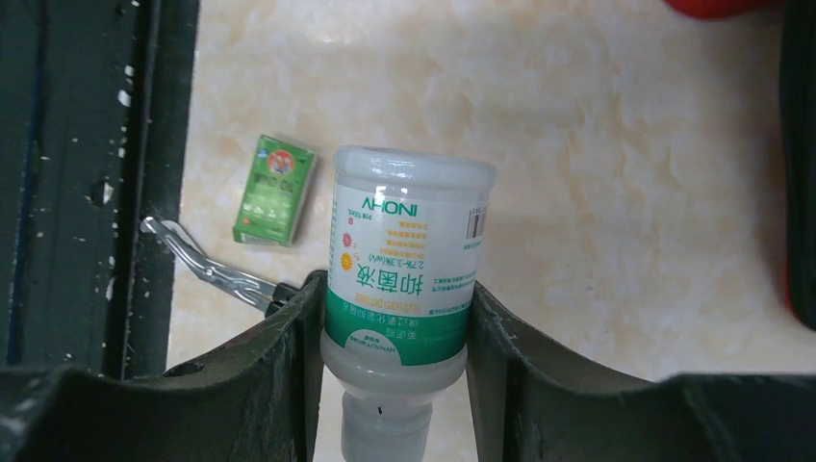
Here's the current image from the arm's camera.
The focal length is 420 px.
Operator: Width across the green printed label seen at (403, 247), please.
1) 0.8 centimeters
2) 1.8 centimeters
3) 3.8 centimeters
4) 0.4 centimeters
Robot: 3)
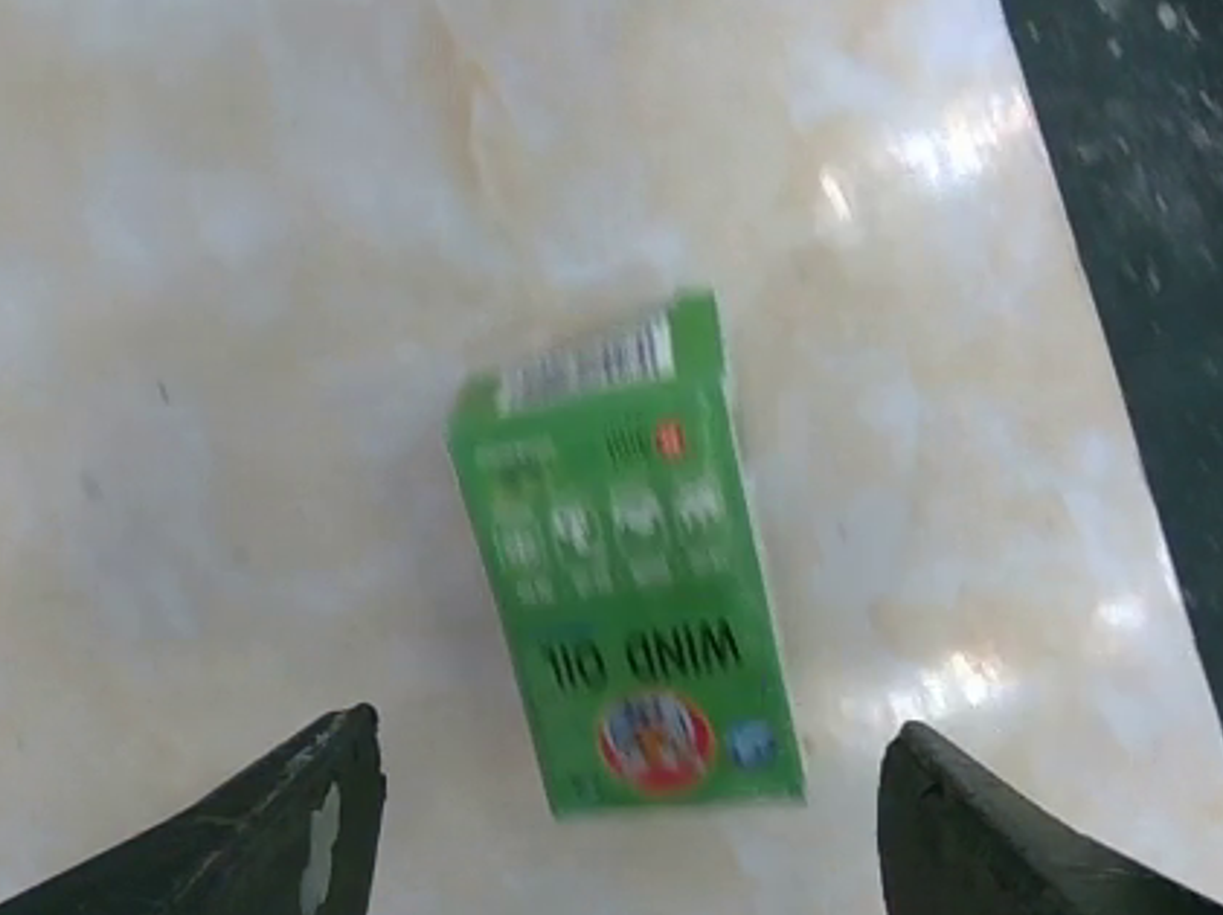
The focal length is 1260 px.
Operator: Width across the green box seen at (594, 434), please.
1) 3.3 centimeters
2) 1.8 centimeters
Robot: 1)
